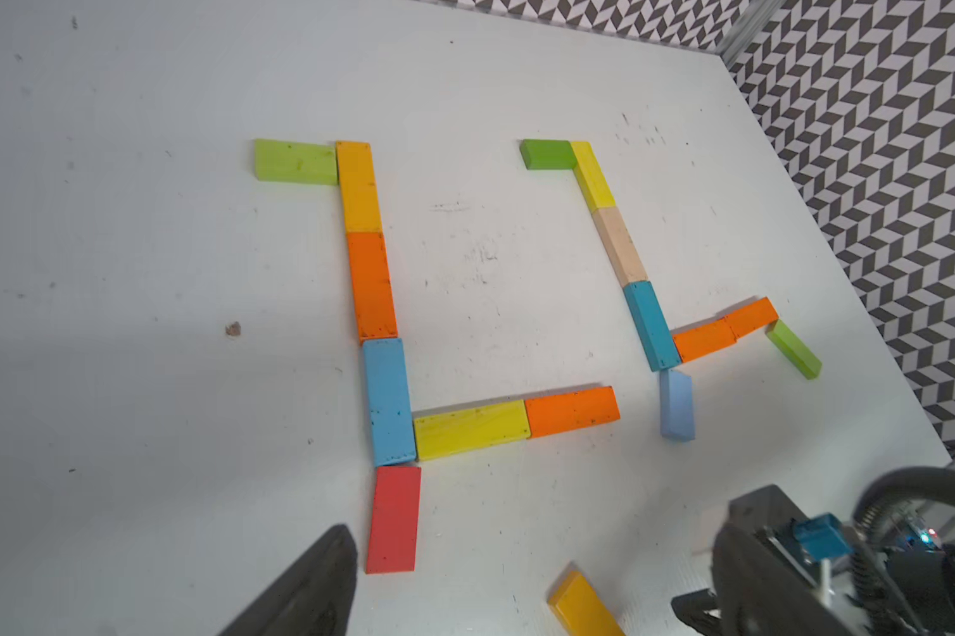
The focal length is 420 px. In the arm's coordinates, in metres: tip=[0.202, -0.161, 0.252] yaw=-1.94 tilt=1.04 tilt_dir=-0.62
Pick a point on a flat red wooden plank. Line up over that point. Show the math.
Flat red wooden plank: at (392, 520)
Spot straight below the gripper: (379, 546)
Error right in the image ≈ 0.008 m
Error up in the image ≈ 0.014 m
Image right, in the arm's axes = (cos(yaw), sin(yaw)) = (cos(-1.94), sin(-1.94)) = (-0.361, -0.933)
Image up, in the arm's axes = (-sin(yaw), cos(yaw)) = (0.933, -0.361)
Move = error right * image right + error up * image up = 0.008 * (-0.361, -0.933) + 0.014 * (0.933, -0.361) = (0.010, -0.013) m
Target = tip + move = (0.202, -0.161) + (0.010, -0.013) = (0.212, -0.174) m
Length of the move = sqrt(0.010^2 + (-0.013)^2) = 0.016 m
Lined up before moving (within 0.02 m)? 0.016 < 0.02, so yes
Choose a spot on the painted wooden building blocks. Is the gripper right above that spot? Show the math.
Painted wooden building blocks: at (372, 283)
Spot straight below the gripper: (379, 546)
Error right in the image ≈ -0.030 m
Error up in the image ≈ 0.172 m
Image right, in the arm's axes = (cos(yaw), sin(yaw)) = (cos(-1.94), sin(-1.94)) = (-0.361, -0.933)
Image up, in the arm's axes = (-sin(yaw), cos(yaw)) = (0.933, -0.361)
Move = error right * image right + error up * image up = -0.030 * (-0.361, -0.933) + 0.172 * (0.933, -0.361) = (0.171, -0.034) m
Target = tip + move = (0.202, -0.161) + (0.171, -0.034) = (0.373, -0.195) m
Length of the move = sqrt(0.171^2 + (-0.034)^2) = 0.174 m
Lined up (within 0.02 m)? 0.174 >= 0.02, so no
